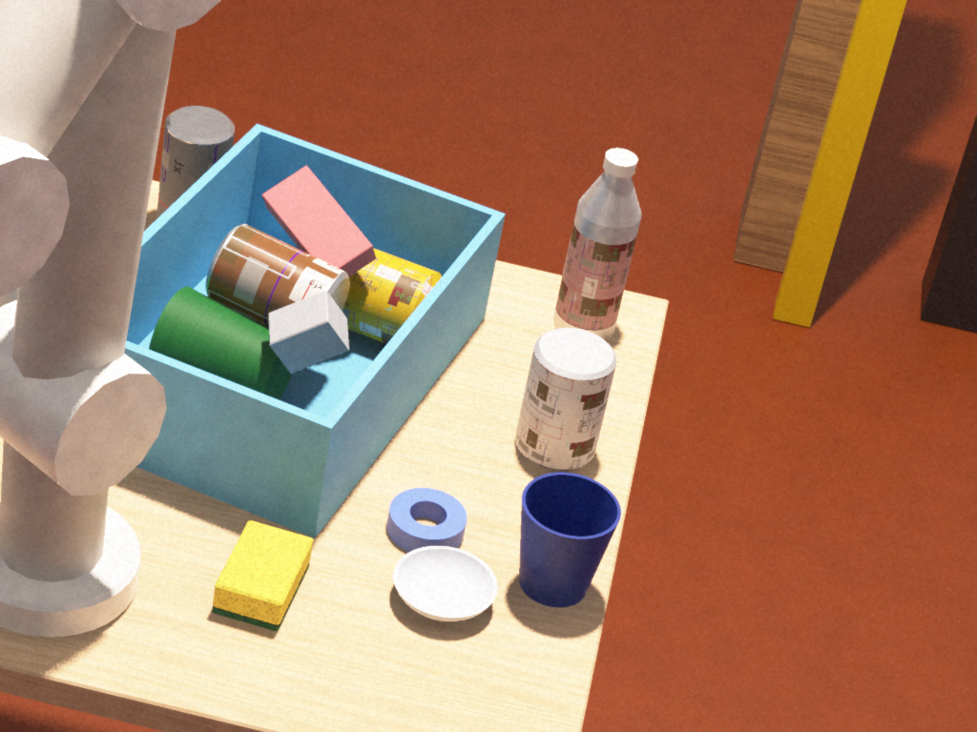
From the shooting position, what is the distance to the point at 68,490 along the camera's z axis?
1.802 metres

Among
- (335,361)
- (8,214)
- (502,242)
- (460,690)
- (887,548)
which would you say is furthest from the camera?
(502,242)

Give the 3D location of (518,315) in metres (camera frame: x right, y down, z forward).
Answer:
(0.029, -0.048, 2.341)

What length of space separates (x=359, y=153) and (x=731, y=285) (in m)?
0.652

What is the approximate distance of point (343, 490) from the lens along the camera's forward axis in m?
2.070

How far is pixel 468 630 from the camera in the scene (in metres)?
1.977

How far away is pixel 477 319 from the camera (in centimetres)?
230.6

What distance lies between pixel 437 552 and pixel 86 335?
40.3cm

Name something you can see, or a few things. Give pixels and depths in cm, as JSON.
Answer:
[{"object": "cup", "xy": [218, 343], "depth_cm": 209.9}]

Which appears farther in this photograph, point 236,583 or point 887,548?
point 887,548

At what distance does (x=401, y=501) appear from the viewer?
81.21 inches

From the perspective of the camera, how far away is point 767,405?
360.0 centimetres

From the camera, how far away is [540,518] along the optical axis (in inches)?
79.94

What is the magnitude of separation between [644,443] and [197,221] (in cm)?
136.1

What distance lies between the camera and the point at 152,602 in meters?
1.944

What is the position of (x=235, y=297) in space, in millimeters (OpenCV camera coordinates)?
(-223, -60, 2128)

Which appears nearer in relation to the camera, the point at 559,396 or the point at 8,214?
the point at 8,214

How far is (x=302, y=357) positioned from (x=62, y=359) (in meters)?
0.345
